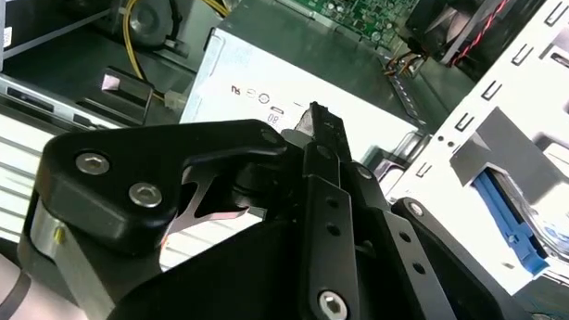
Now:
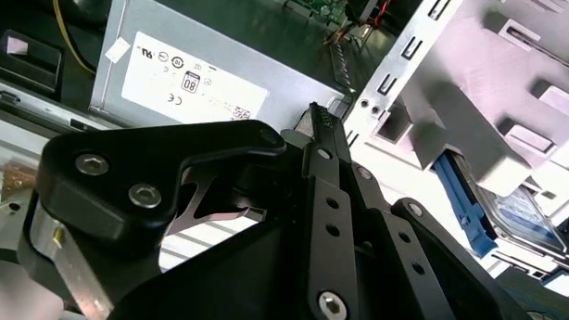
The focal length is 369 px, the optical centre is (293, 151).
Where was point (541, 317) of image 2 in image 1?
[549, 319]
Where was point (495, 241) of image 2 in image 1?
[545, 260]
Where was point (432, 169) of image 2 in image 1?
[472, 186]
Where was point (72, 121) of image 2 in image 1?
hidden
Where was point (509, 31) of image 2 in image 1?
[553, 57]
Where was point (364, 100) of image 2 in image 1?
[441, 135]
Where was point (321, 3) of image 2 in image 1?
[372, 29]
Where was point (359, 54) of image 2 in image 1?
[411, 80]
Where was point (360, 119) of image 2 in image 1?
[436, 152]
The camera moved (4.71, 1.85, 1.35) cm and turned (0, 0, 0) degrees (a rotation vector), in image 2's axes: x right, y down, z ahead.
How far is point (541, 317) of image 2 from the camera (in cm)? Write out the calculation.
Same point in image 1: (549, 319)
Lens distortion: small
Without the rotation = (549, 319) rotated by (0, 0, 0) degrees = (549, 319)
Disparity in x = 549 - 541 = 8 px, too small to triangulate
Depth by eye ~ 178.4 cm
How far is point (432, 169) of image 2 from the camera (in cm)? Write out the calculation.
Same point in image 1: (472, 186)
Lens distortion: small
Without the rotation = (472, 186) rotated by (0, 0, 0) degrees = (472, 186)
Disparity in x = 472 - 432 = 40 px
Pixels from centre = 472 - 293 = 179 px
Depth = (focal length * move right - pixels from centre * move ahead) / disparity = (369 * 4.71 - 179 * 1.35) / 40 = (1737.99 - 241.65) / 40 = 1496.34 / 40 = 37.4 cm
